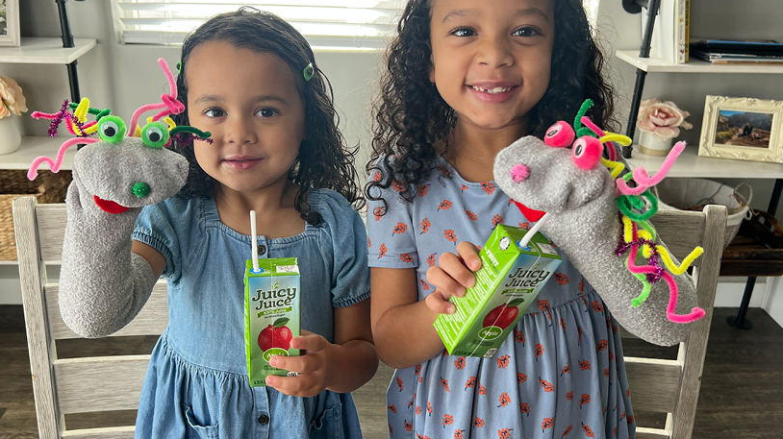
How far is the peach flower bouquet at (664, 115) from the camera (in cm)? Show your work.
Edge pixels: (639, 106), (692, 127)
Real size ≈ 19.7 cm
Apparent size = √((692 - 639)² + (127 - 106)²) = 57 px
Focal length ≈ 650 px
Depth = focal length · real size / apparent size = 650 · 19.7 / 57 = 224.6 cm
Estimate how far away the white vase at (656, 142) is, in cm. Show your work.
Edge pixels: (635, 134), (672, 145)
Real size ≈ 13.6 cm
Apparent size = √((672 - 635)² + (145 - 134)²) = 39 px
Depth = focal length · real size / apparent size = 650 · 13.6 / 39 = 226.7 cm
